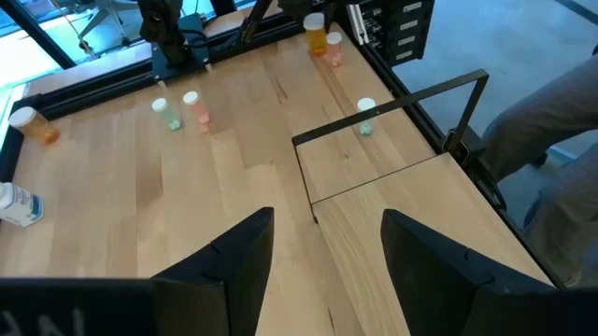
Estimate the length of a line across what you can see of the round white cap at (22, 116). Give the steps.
True span ≈ 5.0 cm
Opposite edges: (9, 123), (34, 110)
Apparent span = sqrt((34 - 9)^2 + (123 - 110)^2) = 28 px
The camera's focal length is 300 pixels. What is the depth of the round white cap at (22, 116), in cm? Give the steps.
Depth = focal length * true span / apparent span = 300 * 5.0 / 28 = 53.6 cm
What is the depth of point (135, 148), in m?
0.564
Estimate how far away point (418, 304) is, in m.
0.079
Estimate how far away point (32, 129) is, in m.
0.575
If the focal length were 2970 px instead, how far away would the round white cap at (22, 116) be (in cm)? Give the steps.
Depth = focal length * true span / apparent span = 2970 * 5.0 / 28 = 530.4 cm
